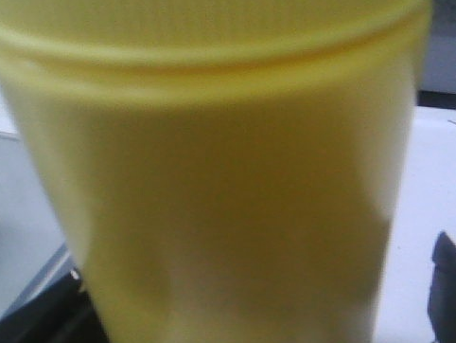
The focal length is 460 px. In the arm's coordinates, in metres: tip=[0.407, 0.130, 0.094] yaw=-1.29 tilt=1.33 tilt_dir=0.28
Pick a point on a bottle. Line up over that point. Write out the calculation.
Bottle: pixel (210, 99)
Spot straight below the gripper: (275, 289)
Offset right in the image ≈ -0.008 m
Offset up in the image ≈ -0.011 m (measured parallel to the ground, though from here the point appears above the landing spot)
Image right, in the arm's axes = (cos(yaw), sin(yaw)) = (cos(-1.29), sin(-1.29)) = (0.277, -0.961)
Image up, in the arm's axes = (-sin(yaw), cos(yaw)) = (0.961, 0.277)
Move = offset right × image right + offset up × image up = -0.008 × (0.277, -0.961) + (-0.011) × (0.961, 0.277) = (-0.013, 0.005) m
New position = tip + move = (0.407, 0.130) + (-0.013, 0.005) = (0.394, 0.135) m
Distance to move = √((-0.013)² + 0.005²) = 0.014 m
Lined up before moving (within 0.02 m)? 0.014 < 0.02, so yes
